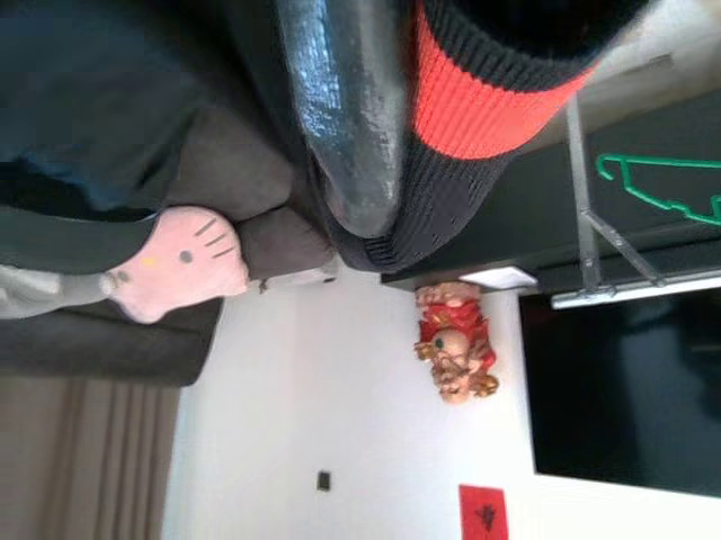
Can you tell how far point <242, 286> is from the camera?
1353 mm
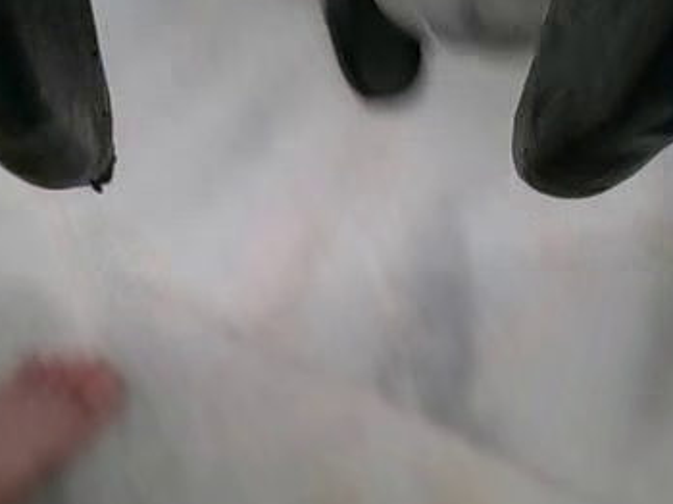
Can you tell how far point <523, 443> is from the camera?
670 mm
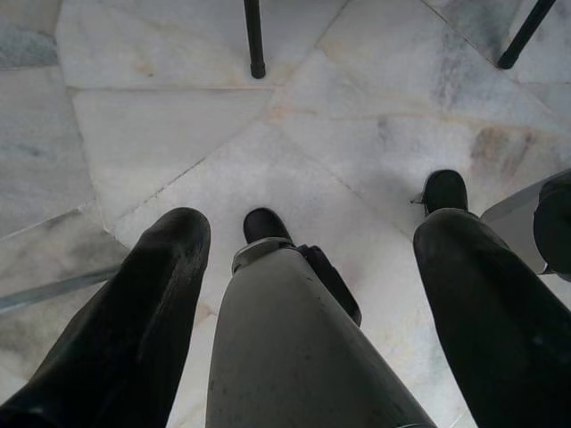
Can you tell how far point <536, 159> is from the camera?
602 mm
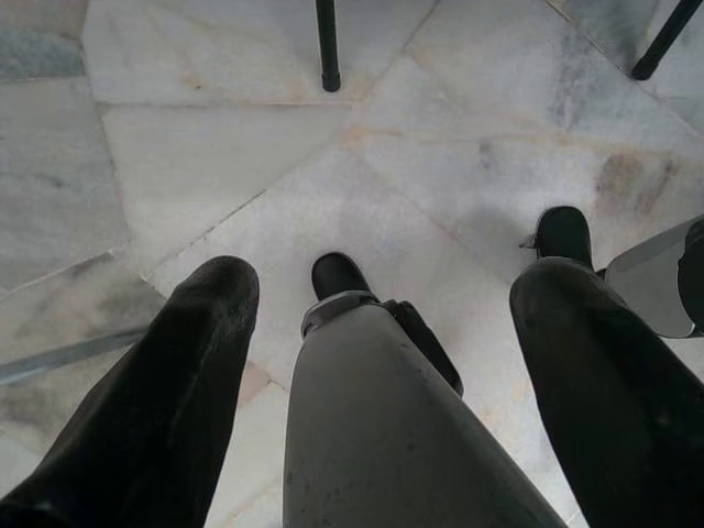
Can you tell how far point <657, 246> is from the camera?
357 mm
